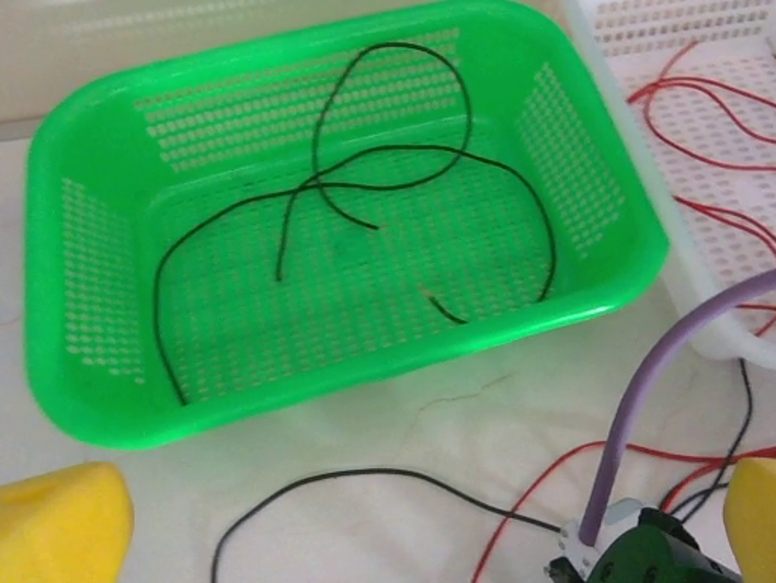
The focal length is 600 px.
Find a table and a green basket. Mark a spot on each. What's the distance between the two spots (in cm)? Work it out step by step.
Table: pixel (415, 423), depth ~ 39.3 cm
Green basket: pixel (68, 286), depth ~ 35.1 cm
Gap in the image plane ~ 22.7 cm
Depth gap = 39.3 - 35.1 = 4.2 cm
Distance = sqrt(gap in the image plane**2 + depth gap**2) = sqrt(22.7**2 + 4.2**2) = 23.1 cm
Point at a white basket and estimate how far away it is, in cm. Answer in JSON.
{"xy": [642, 0], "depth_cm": 48.9}
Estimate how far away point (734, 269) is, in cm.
43.5
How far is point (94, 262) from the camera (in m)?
0.39
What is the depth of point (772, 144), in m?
0.49
